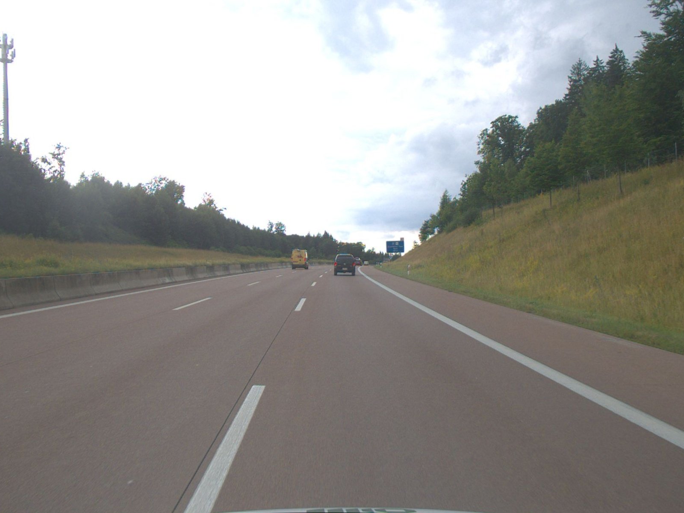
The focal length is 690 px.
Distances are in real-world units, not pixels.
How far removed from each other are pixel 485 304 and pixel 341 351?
12883 mm

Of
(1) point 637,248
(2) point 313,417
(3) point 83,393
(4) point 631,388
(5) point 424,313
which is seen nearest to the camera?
(2) point 313,417

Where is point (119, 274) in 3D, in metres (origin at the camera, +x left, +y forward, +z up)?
(9.80, 30.20, -0.74)

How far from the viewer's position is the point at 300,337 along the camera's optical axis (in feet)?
43.1

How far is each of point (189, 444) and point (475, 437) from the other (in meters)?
2.43

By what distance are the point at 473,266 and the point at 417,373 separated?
38.0 m

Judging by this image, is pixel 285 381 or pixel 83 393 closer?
pixel 83 393

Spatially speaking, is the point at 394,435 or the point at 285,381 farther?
the point at 285,381

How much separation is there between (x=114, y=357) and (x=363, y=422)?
5.23m

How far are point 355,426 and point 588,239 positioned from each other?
31472 mm

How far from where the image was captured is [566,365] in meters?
10.1

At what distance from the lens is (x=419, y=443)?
5.72 metres

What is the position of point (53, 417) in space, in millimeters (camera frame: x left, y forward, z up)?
(2736, 6490, -1452)

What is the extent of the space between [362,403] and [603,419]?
2394 mm

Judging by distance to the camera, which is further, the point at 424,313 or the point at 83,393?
the point at 424,313

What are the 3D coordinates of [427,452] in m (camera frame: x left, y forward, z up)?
(-0.68, 5.51, -1.48)

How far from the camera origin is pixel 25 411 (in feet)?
21.9

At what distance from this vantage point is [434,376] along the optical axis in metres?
9.00

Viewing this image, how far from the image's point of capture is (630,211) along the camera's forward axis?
36.3m

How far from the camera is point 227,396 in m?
7.54

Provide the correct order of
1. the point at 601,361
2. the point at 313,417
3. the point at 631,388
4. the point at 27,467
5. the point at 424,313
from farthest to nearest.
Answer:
the point at 424,313
the point at 601,361
the point at 631,388
the point at 313,417
the point at 27,467

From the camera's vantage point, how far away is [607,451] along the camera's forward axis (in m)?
5.64

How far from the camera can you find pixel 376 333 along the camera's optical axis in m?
14.1
